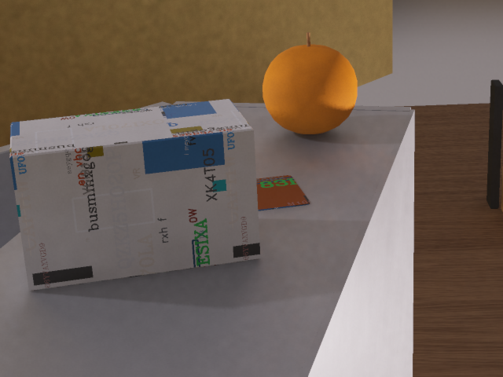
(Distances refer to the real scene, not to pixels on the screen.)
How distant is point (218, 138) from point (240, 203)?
0.125 feet

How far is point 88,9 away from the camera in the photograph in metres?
4.107

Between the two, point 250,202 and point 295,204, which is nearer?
point 250,202

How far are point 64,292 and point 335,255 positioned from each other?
0.145 metres

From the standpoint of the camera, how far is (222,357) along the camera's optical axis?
1.432ft

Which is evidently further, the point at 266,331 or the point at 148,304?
the point at 148,304

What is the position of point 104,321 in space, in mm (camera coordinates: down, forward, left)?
(64, 474, 71)

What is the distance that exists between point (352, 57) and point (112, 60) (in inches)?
72.20

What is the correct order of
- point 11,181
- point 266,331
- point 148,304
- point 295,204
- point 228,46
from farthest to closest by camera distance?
point 228,46 > point 11,181 > point 295,204 > point 148,304 > point 266,331

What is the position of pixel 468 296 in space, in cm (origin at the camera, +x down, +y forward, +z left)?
(35.4, 322.0, -71.3)

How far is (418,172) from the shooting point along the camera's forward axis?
434.5 cm

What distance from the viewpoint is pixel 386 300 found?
663 millimetres

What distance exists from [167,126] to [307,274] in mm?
107

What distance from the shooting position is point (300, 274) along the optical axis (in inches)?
20.14

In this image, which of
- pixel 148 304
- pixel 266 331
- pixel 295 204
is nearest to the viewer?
pixel 266 331

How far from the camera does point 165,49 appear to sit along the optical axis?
4494 millimetres

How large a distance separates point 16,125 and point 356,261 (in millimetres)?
198

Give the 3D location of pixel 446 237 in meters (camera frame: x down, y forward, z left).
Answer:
(0.184, 3.670, -0.730)

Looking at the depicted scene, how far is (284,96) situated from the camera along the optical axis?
70.4 cm

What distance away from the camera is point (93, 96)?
422.2cm

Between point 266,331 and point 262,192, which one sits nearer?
point 266,331

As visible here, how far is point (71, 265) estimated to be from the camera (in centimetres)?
50.8

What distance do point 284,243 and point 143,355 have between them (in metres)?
0.135
